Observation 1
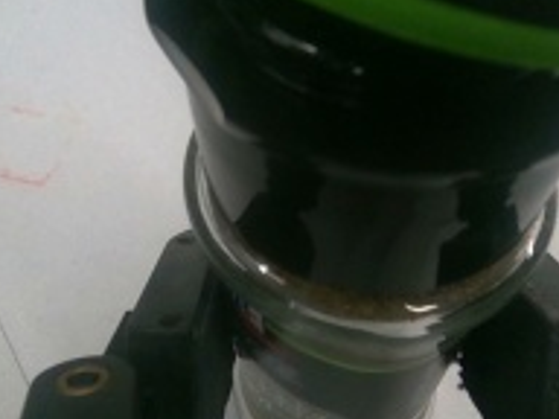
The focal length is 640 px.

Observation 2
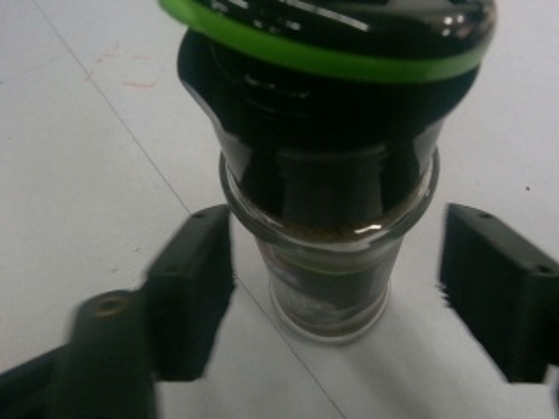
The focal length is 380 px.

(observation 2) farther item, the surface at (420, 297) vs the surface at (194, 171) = surface at (194, 171)
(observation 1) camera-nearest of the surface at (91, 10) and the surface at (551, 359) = surface at (551, 359)
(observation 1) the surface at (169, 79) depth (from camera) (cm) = 19.0
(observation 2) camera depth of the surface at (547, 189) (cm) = 14.9
